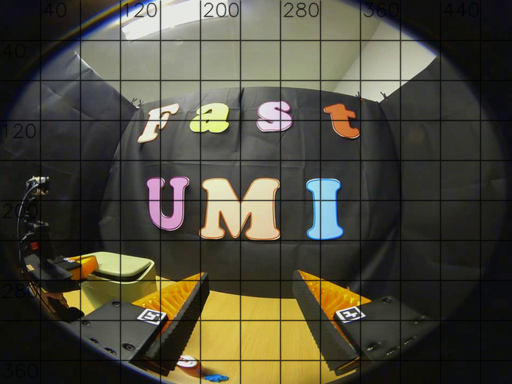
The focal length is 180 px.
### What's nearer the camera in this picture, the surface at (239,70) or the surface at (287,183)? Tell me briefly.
The closer one is the surface at (287,183).

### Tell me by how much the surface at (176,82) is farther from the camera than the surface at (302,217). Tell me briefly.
Looks like 1156 mm.

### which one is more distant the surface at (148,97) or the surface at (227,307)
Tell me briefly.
The surface at (148,97) is deeper.

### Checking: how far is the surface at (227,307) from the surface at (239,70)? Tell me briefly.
Roughly 2729 mm in a straight line.

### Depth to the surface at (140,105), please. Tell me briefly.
That's 1045 mm.

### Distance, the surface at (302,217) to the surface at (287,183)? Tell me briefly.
Just about 182 mm.

